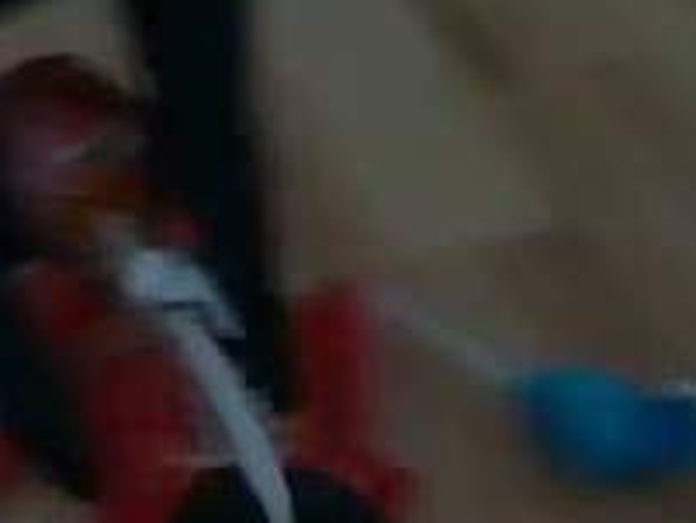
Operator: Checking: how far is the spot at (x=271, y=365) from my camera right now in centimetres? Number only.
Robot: 12.4
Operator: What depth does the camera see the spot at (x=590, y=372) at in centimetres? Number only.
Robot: 23.0
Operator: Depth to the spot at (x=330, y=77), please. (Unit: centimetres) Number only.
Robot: 33.2
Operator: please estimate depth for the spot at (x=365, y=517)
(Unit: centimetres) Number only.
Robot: 9.2
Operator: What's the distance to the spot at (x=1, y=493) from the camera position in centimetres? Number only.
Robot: 23.8
